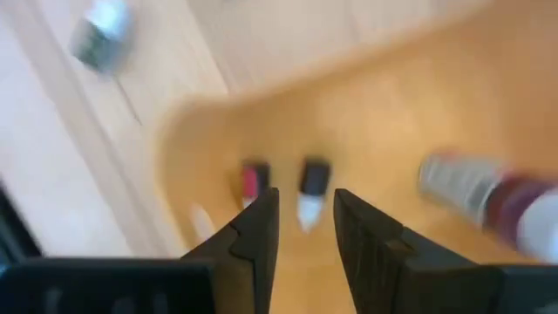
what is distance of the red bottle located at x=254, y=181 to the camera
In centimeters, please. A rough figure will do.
That's 19 cm.

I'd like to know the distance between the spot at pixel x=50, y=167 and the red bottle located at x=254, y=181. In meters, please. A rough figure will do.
Looks like 0.15 m.

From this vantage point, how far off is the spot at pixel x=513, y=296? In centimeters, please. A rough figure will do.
About 4 cm from the camera.

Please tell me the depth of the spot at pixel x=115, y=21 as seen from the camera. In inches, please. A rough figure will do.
Maybe 7 in.

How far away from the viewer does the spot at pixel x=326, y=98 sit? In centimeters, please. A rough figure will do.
It's roughly 19 cm from the lens.

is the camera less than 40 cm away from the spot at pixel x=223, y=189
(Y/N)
Y

